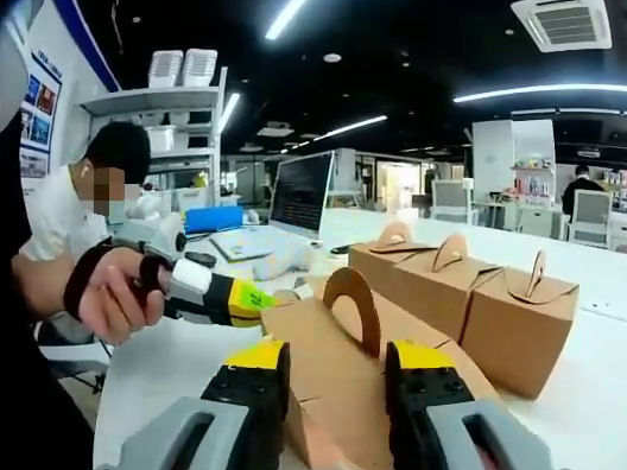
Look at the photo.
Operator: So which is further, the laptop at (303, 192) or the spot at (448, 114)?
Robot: the spot at (448, 114)
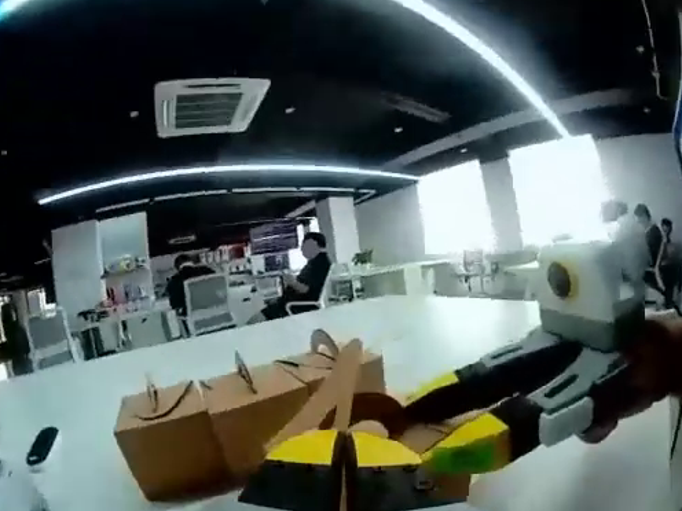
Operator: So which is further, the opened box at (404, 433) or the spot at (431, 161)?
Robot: the spot at (431, 161)
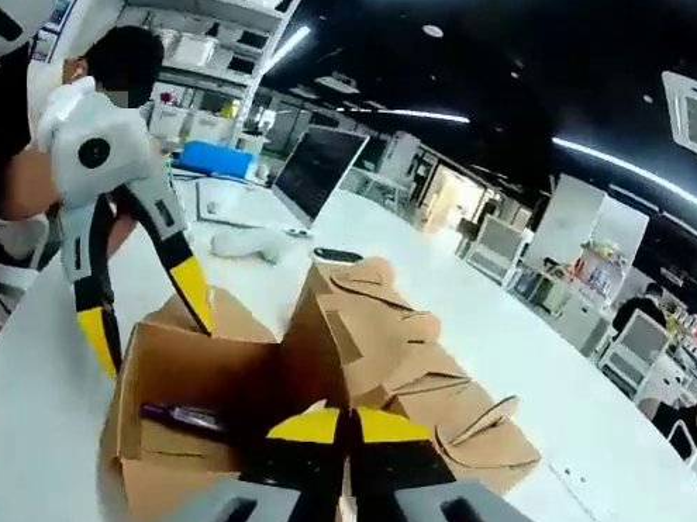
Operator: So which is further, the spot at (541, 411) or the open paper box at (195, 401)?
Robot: the spot at (541, 411)
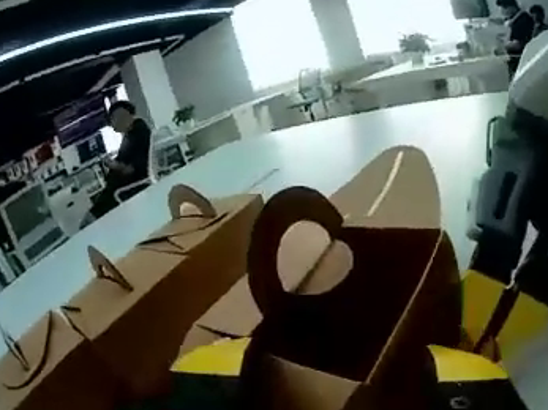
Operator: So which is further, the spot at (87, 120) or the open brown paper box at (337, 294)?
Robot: the spot at (87, 120)
